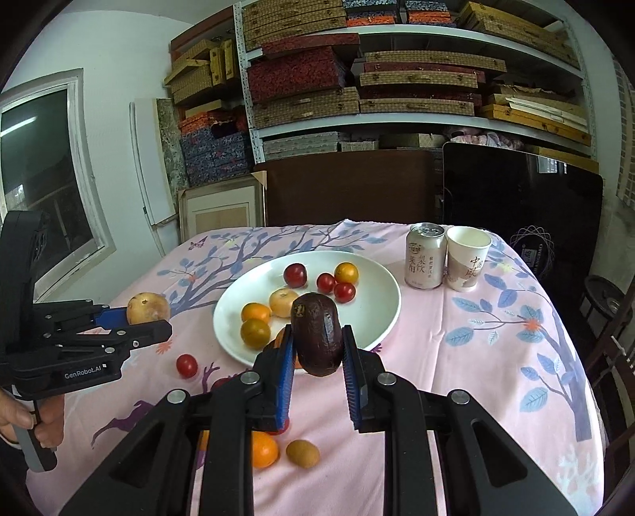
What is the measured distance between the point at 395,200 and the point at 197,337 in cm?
98.3

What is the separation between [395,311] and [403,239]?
0.258 metres

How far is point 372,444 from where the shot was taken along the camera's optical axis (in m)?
0.175

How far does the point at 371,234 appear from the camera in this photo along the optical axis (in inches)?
20.78

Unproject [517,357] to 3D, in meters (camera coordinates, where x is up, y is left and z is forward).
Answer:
(-0.099, -0.226, 0.197)

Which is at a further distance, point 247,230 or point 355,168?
point 355,168

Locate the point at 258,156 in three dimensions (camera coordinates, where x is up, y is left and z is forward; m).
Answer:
(0.608, 0.319, 1.172)

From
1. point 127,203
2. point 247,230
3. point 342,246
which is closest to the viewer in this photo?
point 342,246

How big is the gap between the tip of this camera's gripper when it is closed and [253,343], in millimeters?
170

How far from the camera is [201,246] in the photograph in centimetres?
62.3

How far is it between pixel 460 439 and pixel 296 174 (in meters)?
1.214

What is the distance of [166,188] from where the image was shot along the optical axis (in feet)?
4.203

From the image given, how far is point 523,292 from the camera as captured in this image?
0.911 ft

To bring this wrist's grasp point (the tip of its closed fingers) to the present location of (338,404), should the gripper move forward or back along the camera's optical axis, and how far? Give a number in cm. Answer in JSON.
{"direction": "forward", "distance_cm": 8.8}

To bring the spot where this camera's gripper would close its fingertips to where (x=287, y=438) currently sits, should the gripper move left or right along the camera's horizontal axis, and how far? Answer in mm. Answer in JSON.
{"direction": "left", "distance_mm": 31}

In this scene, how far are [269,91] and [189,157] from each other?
78.2cm

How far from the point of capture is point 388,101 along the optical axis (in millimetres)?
851

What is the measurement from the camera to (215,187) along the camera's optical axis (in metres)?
1.246

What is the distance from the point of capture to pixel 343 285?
1.111ft

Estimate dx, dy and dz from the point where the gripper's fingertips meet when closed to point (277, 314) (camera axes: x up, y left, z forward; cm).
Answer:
(-2.2, 5.7, 19.2)

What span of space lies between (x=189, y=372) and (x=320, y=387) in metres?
0.159

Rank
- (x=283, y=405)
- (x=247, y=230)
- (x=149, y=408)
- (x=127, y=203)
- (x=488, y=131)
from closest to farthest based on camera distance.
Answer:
(x=283, y=405) → (x=149, y=408) → (x=247, y=230) → (x=488, y=131) → (x=127, y=203)

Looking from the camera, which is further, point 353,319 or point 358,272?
point 358,272

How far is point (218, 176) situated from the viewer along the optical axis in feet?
4.434

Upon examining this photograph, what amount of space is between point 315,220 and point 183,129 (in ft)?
3.712

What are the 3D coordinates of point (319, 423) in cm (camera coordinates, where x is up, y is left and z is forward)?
(-14.6, -0.1, 20.1)

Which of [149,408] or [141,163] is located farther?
[141,163]
